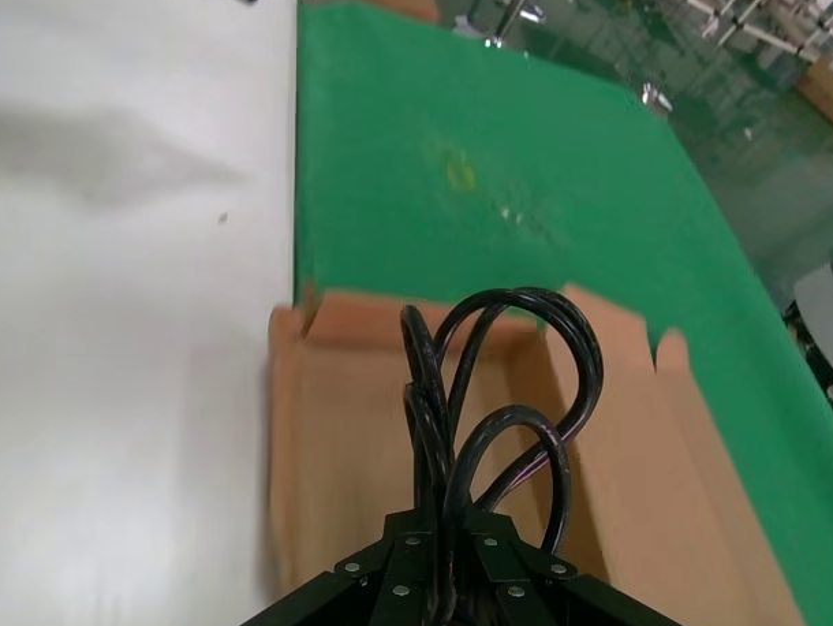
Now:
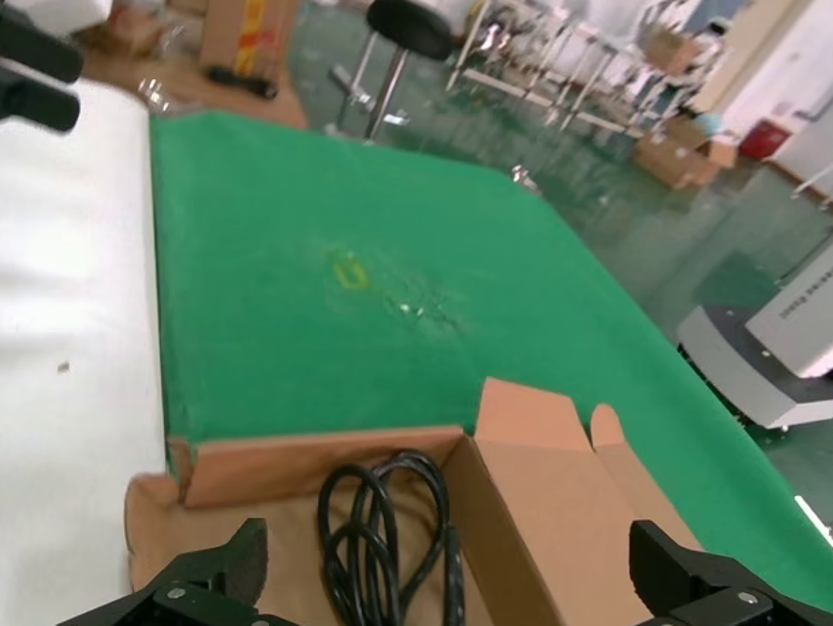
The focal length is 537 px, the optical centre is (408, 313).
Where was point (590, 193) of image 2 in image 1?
[735, 123]
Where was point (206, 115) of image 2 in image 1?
[348, 3]
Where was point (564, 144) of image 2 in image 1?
[719, 61]
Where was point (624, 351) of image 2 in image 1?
[713, 289]
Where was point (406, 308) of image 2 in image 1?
[506, 213]
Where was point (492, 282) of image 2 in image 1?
[594, 201]
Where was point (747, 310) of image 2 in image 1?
out of view
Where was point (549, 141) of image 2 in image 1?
[701, 56]
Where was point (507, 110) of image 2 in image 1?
[660, 14]
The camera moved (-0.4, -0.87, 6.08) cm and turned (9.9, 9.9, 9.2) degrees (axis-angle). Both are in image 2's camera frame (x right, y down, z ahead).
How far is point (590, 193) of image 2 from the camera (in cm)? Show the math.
Same point in image 1: (735, 123)
Lens distortion: small
Corrected for the turn = (735, 123) rotated by (-9.9, -9.9, -9.2) degrees = (585, 196)
Parallax in x = 585 - 590 = -5 px, too small to triangulate
Depth by eye: about 368.5 cm
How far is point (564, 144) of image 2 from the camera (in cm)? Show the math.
Same point in image 1: (719, 61)
Lens distortion: small
Corrected for the turn = (719, 61) rotated by (-9.9, -9.9, -9.2) degrees = (560, 147)
Parallax in x = 560 - 564 = -4 px, too small to triangulate
Depth by eye: about 428.8 cm
